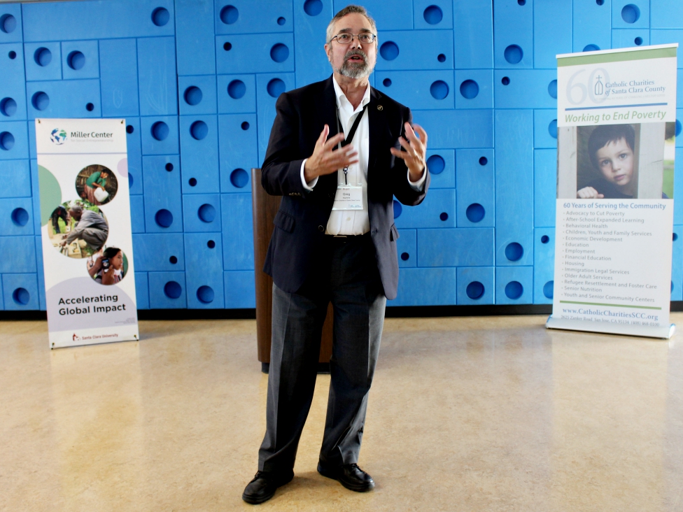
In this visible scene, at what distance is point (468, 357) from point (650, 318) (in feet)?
4.92

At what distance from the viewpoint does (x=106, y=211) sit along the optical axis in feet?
13.4

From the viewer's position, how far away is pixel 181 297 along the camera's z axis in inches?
188

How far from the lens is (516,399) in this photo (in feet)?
9.02

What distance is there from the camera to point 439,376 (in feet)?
10.3

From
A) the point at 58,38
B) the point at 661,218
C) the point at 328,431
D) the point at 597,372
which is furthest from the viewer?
the point at 58,38

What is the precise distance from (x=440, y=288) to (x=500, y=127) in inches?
58.4

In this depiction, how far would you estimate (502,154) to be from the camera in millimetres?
4533

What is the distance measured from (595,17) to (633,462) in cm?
382

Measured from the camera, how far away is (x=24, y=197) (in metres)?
4.75

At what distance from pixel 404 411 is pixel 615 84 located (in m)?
2.95

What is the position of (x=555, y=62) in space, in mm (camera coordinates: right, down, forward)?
(1842, -1662, 4502)

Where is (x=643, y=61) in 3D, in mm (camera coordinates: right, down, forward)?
(2185, -1405, 3792)

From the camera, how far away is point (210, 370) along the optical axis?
3353 millimetres

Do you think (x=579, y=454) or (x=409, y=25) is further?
(x=409, y=25)

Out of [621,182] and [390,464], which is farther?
[621,182]

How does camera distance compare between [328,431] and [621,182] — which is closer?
[328,431]

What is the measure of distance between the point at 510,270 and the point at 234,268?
246 centimetres

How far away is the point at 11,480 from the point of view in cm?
206

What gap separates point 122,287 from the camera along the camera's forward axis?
4.11 m

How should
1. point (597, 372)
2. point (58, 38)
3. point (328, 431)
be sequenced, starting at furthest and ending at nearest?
point (58, 38) > point (597, 372) > point (328, 431)

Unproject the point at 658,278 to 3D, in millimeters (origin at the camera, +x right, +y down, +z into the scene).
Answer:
(2317, 167, 3835)

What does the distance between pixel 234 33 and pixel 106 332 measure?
270cm
